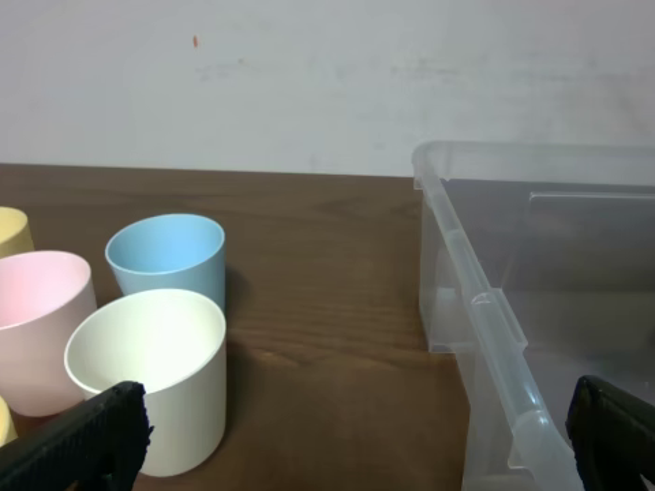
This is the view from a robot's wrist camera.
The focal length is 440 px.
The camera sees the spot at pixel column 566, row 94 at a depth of 20.3 inches.
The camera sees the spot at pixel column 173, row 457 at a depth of 9.4 inches.
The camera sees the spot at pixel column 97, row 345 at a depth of 9.6 inches.
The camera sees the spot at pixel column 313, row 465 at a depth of 10.1 inches.
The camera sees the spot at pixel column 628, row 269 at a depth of 14.3 inches.
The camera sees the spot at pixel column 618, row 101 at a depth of 20.2 inches.
